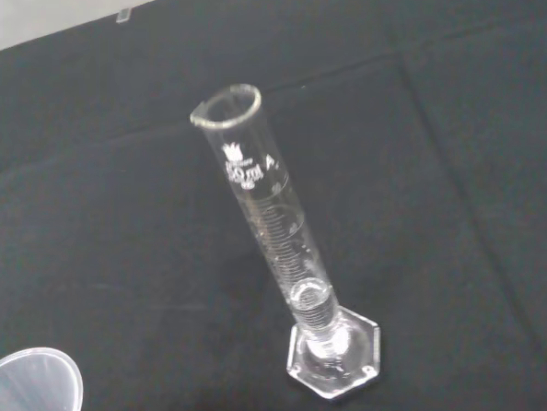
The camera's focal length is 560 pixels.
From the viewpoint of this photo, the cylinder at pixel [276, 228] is 10.4 in away.
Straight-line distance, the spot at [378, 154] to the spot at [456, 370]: 8.0 in.
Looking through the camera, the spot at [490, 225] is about 15.4 in away.
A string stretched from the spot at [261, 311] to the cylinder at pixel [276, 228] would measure 5.8 in.
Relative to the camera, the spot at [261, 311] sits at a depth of 15.6 in.
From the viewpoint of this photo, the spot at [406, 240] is 15.9 in away.
